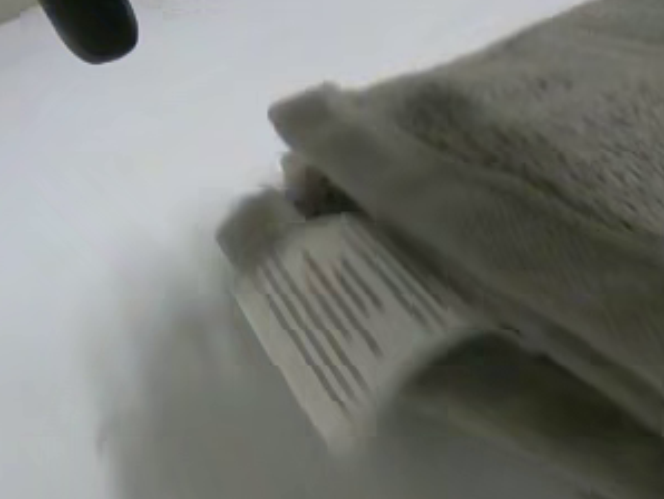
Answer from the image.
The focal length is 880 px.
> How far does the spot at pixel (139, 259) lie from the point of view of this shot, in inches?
10.5 in
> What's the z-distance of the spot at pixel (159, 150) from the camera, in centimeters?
32.8 cm
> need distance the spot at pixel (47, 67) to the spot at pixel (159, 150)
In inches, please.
7.1 in
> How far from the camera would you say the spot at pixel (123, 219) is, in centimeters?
29.1 cm
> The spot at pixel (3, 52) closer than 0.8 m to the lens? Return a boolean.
true
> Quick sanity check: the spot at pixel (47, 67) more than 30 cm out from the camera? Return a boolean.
true
